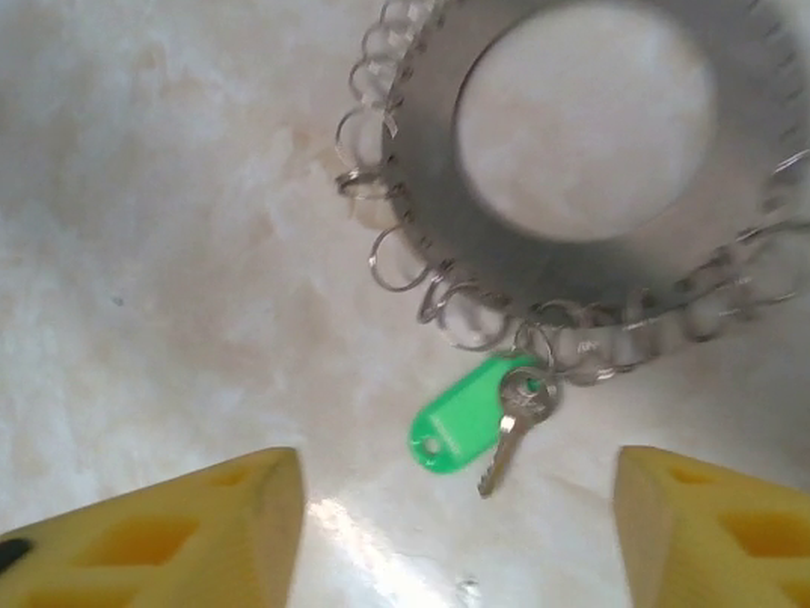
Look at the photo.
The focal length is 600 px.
distance from fingertips to the key at pixel [512, 439]?
Answer:
roughly 96 millimeters
